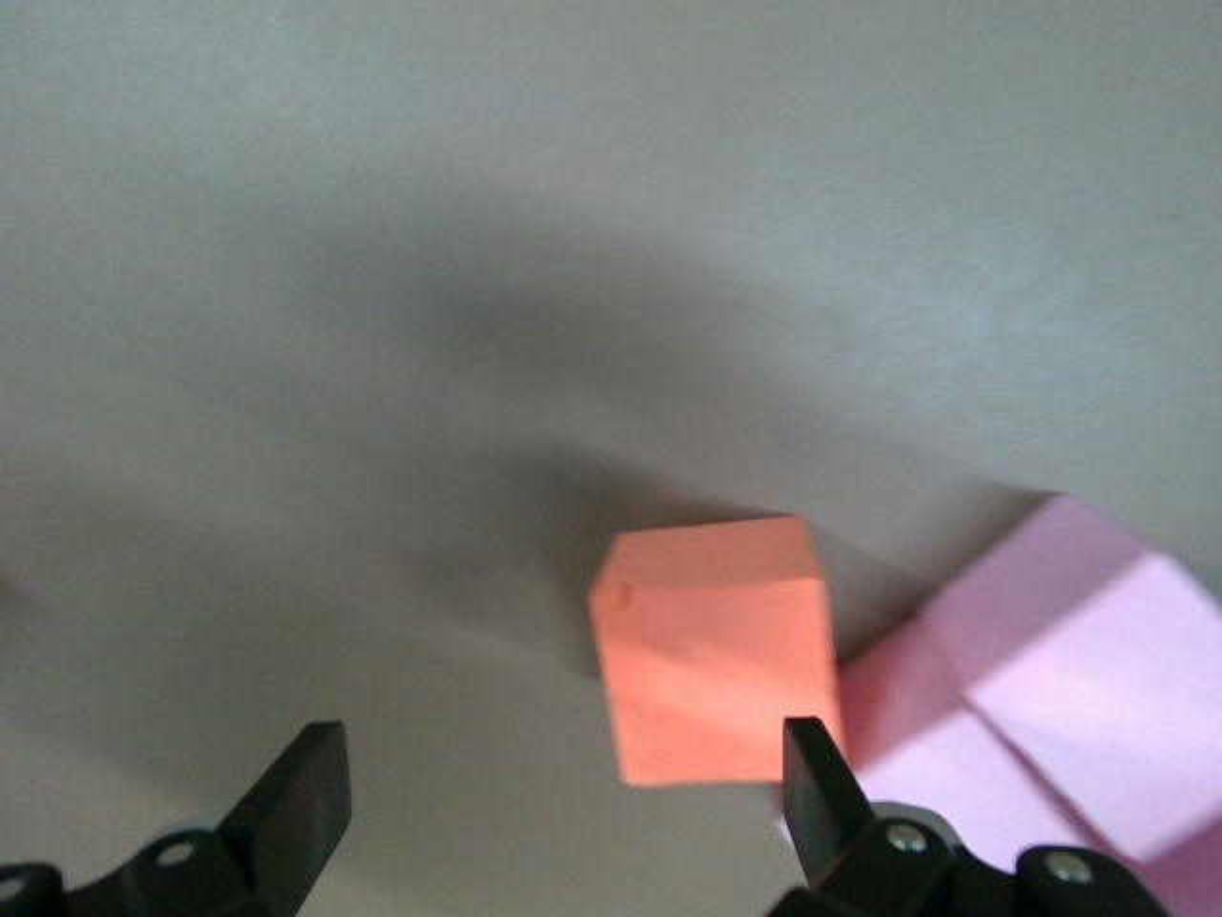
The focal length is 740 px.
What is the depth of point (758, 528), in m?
0.235
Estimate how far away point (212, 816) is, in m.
0.307
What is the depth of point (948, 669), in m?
0.206
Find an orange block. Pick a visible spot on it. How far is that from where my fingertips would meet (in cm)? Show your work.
Where the fingertips would meet: pixel (566, 730), depth ≈ 16.4 cm
Orange block: pixel (711, 612), depth ≈ 19.6 cm
Ahead = object depth - fingertip depth = 19.6 - 16.4 = 3.2 cm
Right of the fingertips ≈ 3.6 cm
Down from the fingertips ≈ -2.0 cm
Total distance = sqrt(ahead^2 + right^2 + down^2) = sqrt(3.2^2 + 3.6^2 + (-2.0)^2) = 5.2 cm
